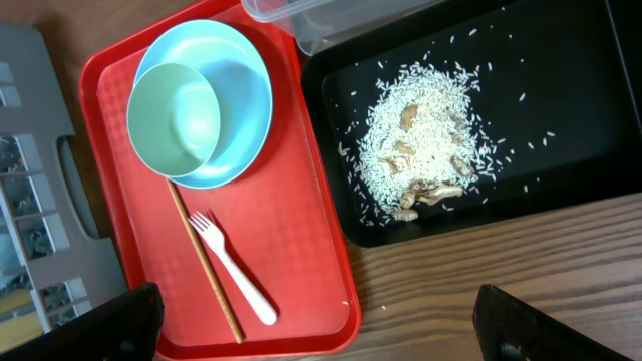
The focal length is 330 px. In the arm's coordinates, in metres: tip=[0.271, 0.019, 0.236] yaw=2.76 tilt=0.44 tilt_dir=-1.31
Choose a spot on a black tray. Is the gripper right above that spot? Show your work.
Black tray: pixel (572, 75)
Going straight down, the gripper lands at: (385, 196)
Gap right in the image ≈ 0.154 m
Gap up in the image ≈ 0.110 m
Image right, in the arm's axes = (cos(yaw), sin(yaw)) = (cos(2.76), sin(2.76)) = (-0.928, 0.372)
Image up, in the arm's axes = (-sin(yaw), cos(yaw)) = (-0.372, -0.928)
Move = gap right × image right + gap up × image up = 0.154 × (-0.928, 0.372) + 0.110 × (-0.372, -0.928) = (-0.184, -0.045) m
Goal = tip + move = (0.271, 0.019) + (-0.184, -0.045) = (0.087, -0.026) m
Length of the move = √((-0.184)² + (-0.045)²) = 0.189 m
Lined up (within 0.02 m)? 0.189 ≥ 0.02, so no
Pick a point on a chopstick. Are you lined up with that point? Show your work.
Chopstick: pixel (171, 185)
Going straight down, the gripper lands at: (385, 196)
Gap right in the image ≈ -0.261 m
Gap up in the image ≈ 0.003 m
Image right, in the arm's axes = (cos(yaw), sin(yaw)) = (cos(2.76), sin(2.76)) = (-0.928, 0.372)
Image up, in the arm's axes = (-sin(yaw), cos(yaw)) = (-0.372, -0.928)
Move = gap right × image right + gap up × image up = -0.261 × (-0.928, 0.372) + 0.003 × (-0.372, -0.928) = (0.241, -0.100) m
Goal = tip + move = (0.271, 0.019) + (0.241, -0.100) = (0.512, -0.081) m
Length of the move = √(0.241² + (-0.100)²) = 0.261 m
Lined up (within 0.02 m)? 0.261 ≥ 0.02, so no
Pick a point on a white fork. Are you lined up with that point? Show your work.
White fork: pixel (202, 224)
Going straight down, the gripper lands at: (385, 196)
Gap right in the image ≈ -0.218 m
Gap up in the image ≈ -0.043 m
Image right, in the arm's axes = (cos(yaw), sin(yaw)) = (cos(2.76), sin(2.76)) = (-0.928, 0.372)
Image up, in the arm's axes = (-sin(yaw), cos(yaw)) = (-0.372, -0.928)
Move = gap right × image right + gap up × image up = -0.218 × (-0.928, 0.372) + (-0.043) × (-0.372, -0.928) = (0.218, -0.041) m
Goal = tip + move = (0.271, 0.019) + (0.218, -0.041) = (0.489, -0.022) m
Length of the move = √(0.218² + (-0.041)²) = 0.222 m
Lined up (within 0.02 m)? 0.222 ≥ 0.02, so no
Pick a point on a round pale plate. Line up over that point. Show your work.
Round pale plate: pixel (202, 44)
Going straight down, the gripper lands at: (385, 196)
Gap right in the image ≈ -0.206 m
Gap up in the image ≈ 0.165 m
Image right, in the arm's axes = (cos(yaw), sin(yaw)) = (cos(2.76), sin(2.76)) = (-0.928, 0.372)
Image up, in the arm's axes = (-sin(yaw), cos(yaw)) = (-0.372, -0.928)
Move = gap right × image right + gap up × image up = -0.206 × (-0.928, 0.372) + 0.165 × (-0.372, -0.928) = (0.130, -0.230) m
Goal = tip + move = (0.271, 0.019) + (0.130, -0.230) = (0.401, -0.211) m
Length of the move = √(0.130² + (-0.230)²) = 0.264 m
Lined up before moving (within 0.02 m)? 0.264 ≥ 0.02, so no
